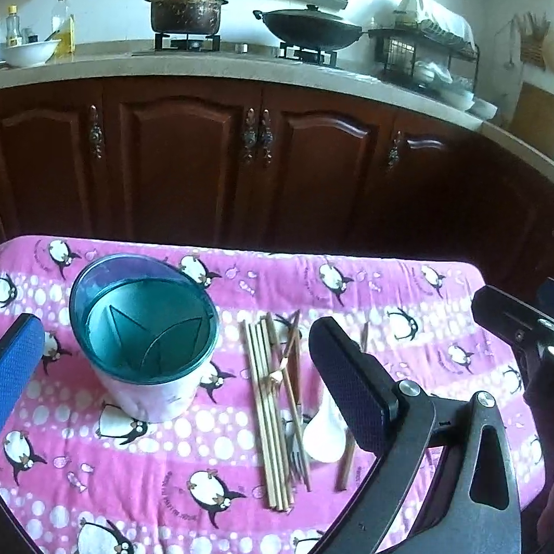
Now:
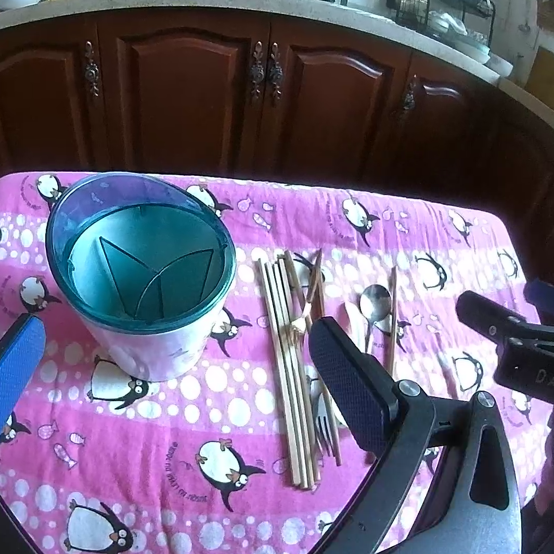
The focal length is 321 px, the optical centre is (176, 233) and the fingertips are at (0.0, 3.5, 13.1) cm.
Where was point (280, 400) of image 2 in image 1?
[259, 439]
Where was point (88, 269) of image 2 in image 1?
[100, 331]
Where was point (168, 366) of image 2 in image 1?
[164, 410]
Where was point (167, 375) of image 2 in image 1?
[163, 417]
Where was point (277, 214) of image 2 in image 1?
[260, 280]
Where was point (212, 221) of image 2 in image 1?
[200, 295]
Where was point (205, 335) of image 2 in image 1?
[196, 385]
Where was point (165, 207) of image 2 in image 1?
[162, 282]
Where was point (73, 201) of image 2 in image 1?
[89, 275]
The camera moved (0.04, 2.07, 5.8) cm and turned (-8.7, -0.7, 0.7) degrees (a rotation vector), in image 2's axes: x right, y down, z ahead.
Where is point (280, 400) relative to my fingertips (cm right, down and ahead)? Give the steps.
Same point in image 1: (259, 439)
Lens distortion: too large to triangulate
Depth ≈ 23.6 cm
Right of the camera ≈ 8.9 cm
Down from the camera ≈ 14.3 cm
Offset = (right, down, depth) - fingertips = (8.9, 14.3, 23.6) - (0.0, 3.5, 13.1) = (8.9, 10.8, 10.5) cm
Between the fingers? no
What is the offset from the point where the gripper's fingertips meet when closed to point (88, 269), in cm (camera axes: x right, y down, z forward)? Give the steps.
Same point in image 1: (100, 331)
Lens distortion: too large to triangulate
Depth ≈ 22.7 cm
Right of the camera ≈ -6.4 cm
Down from the camera ≈ 2.7 cm
Offset = (right, down, depth) - fingertips = (-6.4, 2.7, 22.7) - (0.0, 3.5, 13.1) = (-6.4, -0.8, 9.6) cm
Between the fingers? no
